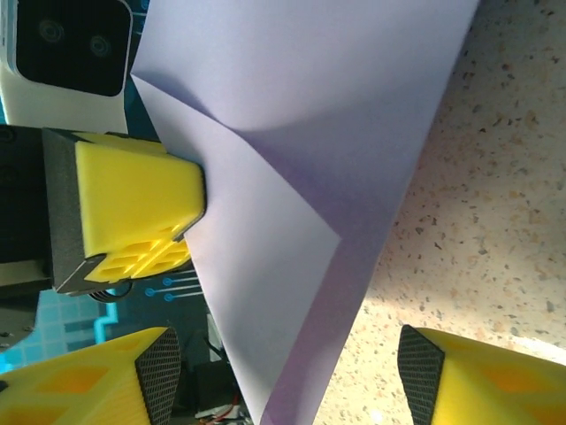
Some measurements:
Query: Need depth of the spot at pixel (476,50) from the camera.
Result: around 4.7 inches
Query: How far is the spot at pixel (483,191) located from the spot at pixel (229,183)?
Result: around 3.5 inches
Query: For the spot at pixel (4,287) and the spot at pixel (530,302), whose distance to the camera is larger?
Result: the spot at pixel (4,287)
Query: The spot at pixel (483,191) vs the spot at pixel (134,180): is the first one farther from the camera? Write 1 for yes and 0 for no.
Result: 1
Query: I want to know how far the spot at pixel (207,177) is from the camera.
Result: around 4.2 inches
